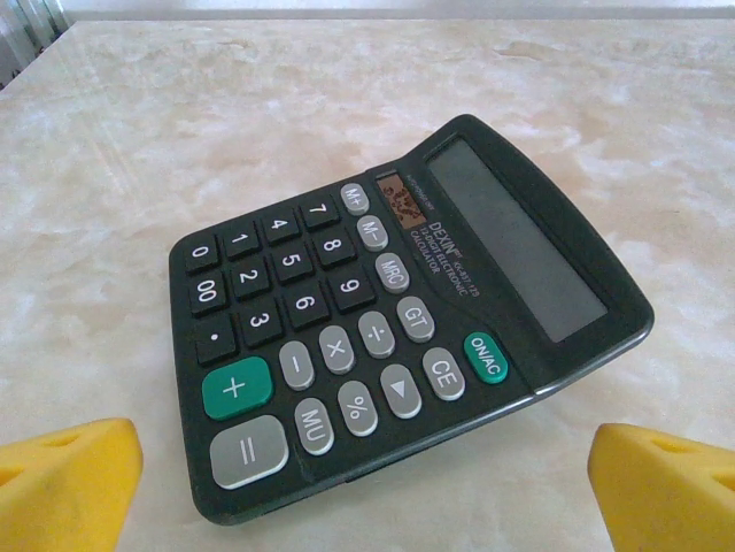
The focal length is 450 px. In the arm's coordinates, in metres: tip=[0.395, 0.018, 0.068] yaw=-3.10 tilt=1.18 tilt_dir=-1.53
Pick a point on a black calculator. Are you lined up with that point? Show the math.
Black calculator: pixel (391, 311)
Where the gripper would land if it went straight down: (361, 518)
Gap right in the picture ≈ 0.009 m
Gap up in the picture ≈ 0.059 m
Picture right, in the arm's axes = (cos(yaw), sin(yaw)) = (cos(-3.10), sin(-3.10)) = (-0.999, -0.042)
Picture up, in the arm's axes = (-sin(yaw), cos(yaw)) = (0.042, -0.999)
Move = gap right · picture right + gap up · picture up = 0.009 · (-0.999, -0.042) + 0.059 · (0.042, -0.999) = (-0.007, -0.059) m
Goal = tip + move = (0.395, 0.018) + (-0.007, -0.059) = (0.388, -0.041) m
Length of the move = √((-0.007)² + (-0.059)²) = 0.059 m
Lined up (within 0.02 m)? 0.059 ≥ 0.02, so no
